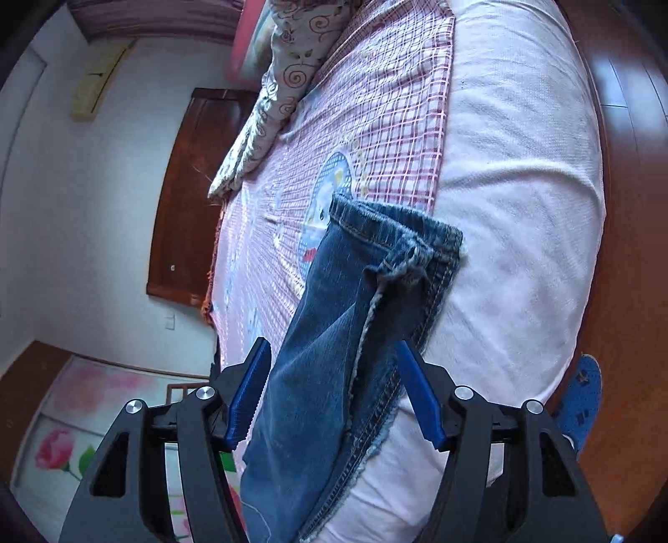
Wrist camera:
viewer distance to the surface at 194,94 ... 147 cm
the surface at 358,397 range from camera ... 17 cm
range to the surface at 261,251 ... 57 cm
the surface at 392,430 vs the surface at 340,501 nearer camera ... The surface at 392,430
the surface at 520,256 camera range ... 10 cm
the surface at 194,94 distance from the surface at 358,397 ... 237 cm
distance from camera to the surface at 277,348 ... 37 cm
